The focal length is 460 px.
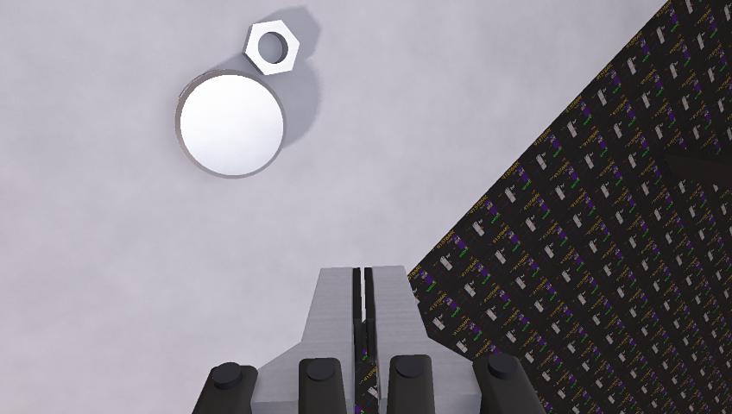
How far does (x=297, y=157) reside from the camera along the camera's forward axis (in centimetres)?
41.6

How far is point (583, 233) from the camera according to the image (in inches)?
65.88

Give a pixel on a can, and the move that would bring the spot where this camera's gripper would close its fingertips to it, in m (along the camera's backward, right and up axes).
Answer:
(230,123), offset (-0.242, -0.104, 0.083)

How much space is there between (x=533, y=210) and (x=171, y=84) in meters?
1.392

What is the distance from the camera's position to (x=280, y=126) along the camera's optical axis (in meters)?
0.367

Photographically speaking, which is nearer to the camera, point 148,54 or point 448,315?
point 148,54

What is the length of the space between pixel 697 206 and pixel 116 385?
2.199 m

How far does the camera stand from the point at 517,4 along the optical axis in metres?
0.463

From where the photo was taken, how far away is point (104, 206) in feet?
1.197

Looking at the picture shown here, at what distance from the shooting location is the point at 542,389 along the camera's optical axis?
1.832m

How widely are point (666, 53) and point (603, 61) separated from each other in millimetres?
1363

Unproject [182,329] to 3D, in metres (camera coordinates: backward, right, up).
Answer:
(-0.418, -0.168, -0.112)

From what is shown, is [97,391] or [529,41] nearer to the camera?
[97,391]

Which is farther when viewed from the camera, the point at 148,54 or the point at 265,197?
the point at 265,197

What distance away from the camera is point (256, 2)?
36.8cm

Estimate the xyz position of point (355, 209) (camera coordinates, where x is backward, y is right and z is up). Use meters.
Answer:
(-0.454, -0.011, -0.002)

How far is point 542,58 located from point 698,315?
224.7 cm

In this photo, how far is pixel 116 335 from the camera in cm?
39.6

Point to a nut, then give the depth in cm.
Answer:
(284, 40), 36.9 cm
